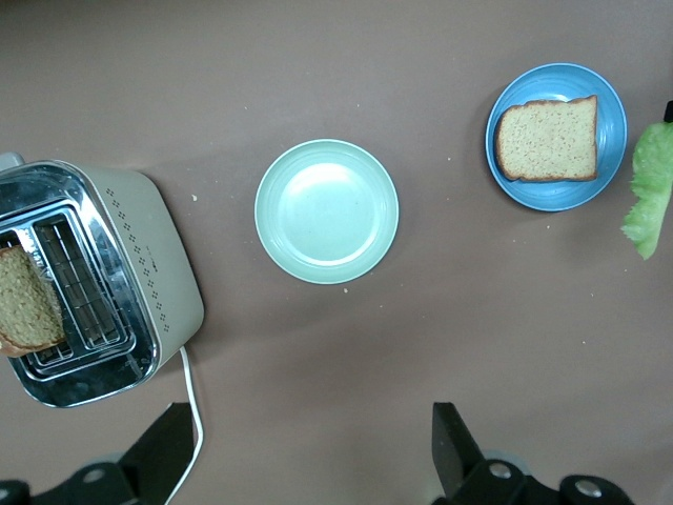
Nudging the toaster sideways with fingers on its left side in the camera's view: toward the gripper or away from the gripper?

toward the gripper

Is the pixel column number of the toaster lower than that of the image's centre column?

yes

